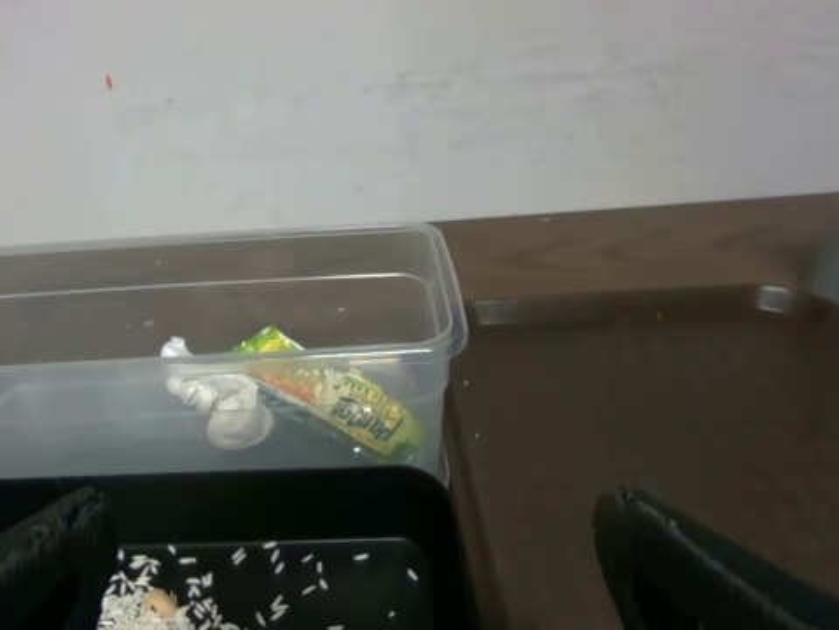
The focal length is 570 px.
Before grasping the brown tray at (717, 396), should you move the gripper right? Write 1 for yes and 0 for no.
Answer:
1
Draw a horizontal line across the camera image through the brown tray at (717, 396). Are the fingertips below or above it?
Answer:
below
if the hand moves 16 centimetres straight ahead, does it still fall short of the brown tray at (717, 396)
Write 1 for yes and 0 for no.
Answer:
1
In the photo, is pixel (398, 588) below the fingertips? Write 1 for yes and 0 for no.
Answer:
1
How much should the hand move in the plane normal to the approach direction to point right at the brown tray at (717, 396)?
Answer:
right 22.6 centimetres, down 12.7 centimetres
